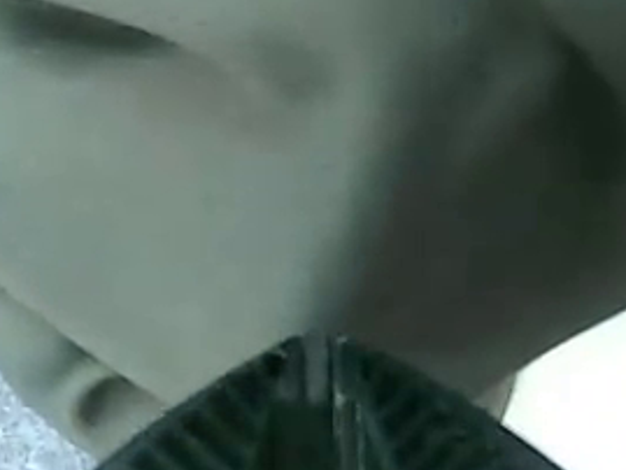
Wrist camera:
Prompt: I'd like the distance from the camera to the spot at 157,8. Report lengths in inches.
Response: 4.6

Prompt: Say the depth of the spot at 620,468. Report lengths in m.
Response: 0.166

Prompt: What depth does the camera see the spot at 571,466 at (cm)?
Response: 16.7

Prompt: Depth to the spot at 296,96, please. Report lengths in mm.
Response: 117

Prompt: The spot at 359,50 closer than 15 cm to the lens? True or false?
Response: True.

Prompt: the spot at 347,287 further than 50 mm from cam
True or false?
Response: True.

